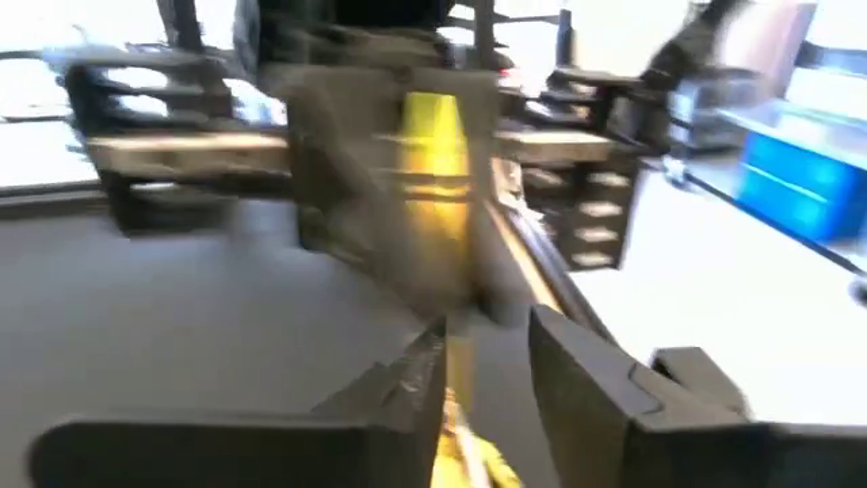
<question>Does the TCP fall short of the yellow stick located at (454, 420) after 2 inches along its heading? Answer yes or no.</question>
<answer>Yes.</answer>
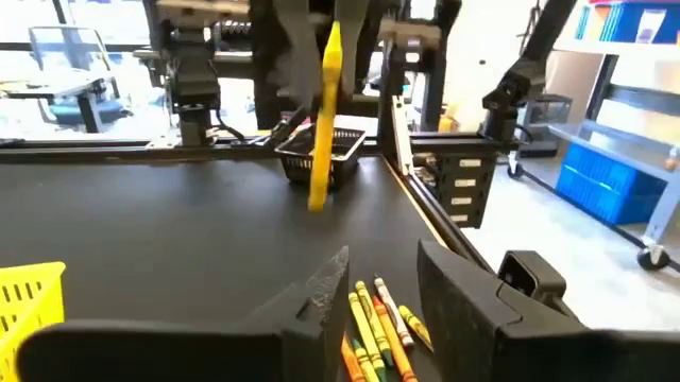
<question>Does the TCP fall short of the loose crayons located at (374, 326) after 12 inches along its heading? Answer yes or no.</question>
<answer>No.</answer>
